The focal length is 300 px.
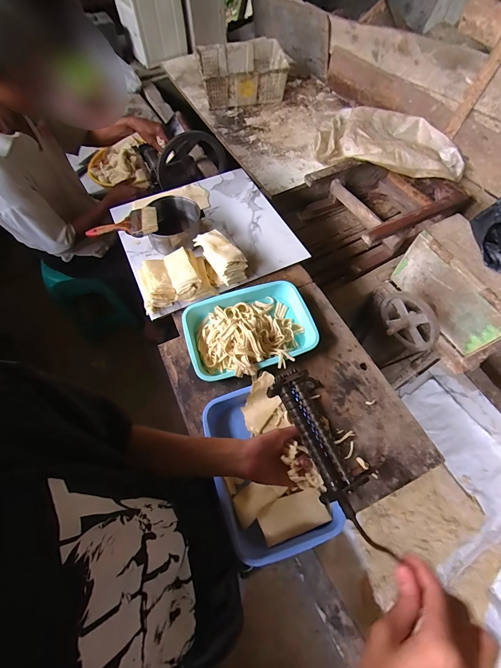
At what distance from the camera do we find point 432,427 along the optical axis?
144.8 cm

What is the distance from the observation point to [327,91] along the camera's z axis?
171.7 cm

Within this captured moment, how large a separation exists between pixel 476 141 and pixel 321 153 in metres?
0.662

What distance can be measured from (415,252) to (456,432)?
1.005 m

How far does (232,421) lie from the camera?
0.672 meters

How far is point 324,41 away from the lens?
1.653 m

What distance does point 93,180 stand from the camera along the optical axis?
141.1 centimetres

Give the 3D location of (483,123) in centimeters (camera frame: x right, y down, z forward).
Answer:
(98.3, -88.5, 126.9)

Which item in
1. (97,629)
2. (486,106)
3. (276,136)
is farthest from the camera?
(276,136)

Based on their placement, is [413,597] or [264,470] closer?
[413,597]

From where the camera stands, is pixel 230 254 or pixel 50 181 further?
pixel 50 181

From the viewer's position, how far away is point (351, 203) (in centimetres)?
135.9

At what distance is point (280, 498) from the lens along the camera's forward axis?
590 millimetres

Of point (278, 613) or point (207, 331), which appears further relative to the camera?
point (278, 613)

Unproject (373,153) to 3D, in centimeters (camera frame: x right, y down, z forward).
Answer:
(54.0, -79.2, 132.6)

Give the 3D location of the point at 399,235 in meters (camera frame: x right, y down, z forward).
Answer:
(0.600, -0.398, 1.217)

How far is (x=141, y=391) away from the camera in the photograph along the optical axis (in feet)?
5.584

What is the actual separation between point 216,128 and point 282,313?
129.9 centimetres

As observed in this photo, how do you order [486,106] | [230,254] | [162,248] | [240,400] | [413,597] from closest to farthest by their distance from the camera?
1. [413,597]
2. [240,400]
3. [230,254]
4. [162,248]
5. [486,106]

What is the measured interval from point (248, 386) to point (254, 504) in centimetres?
23.0

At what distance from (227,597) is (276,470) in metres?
0.212

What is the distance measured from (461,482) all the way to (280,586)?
910mm

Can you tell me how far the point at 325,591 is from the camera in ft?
3.427
